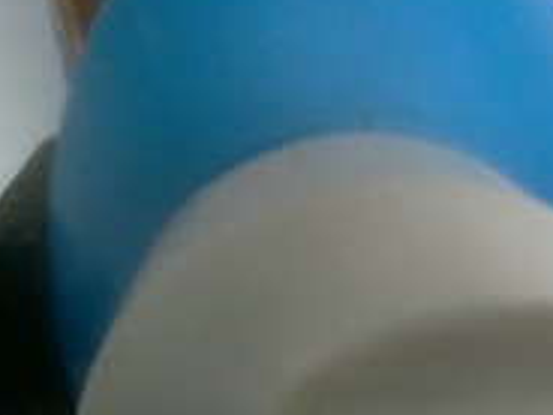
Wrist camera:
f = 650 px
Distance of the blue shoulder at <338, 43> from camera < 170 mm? yes
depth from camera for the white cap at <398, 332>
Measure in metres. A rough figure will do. Maybe 0.05 m.
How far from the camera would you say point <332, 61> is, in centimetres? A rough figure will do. Roughly 7 cm from the viewpoint.
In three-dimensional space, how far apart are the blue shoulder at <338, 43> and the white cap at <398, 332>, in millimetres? Around 35 mm.
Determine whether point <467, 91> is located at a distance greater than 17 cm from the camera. no
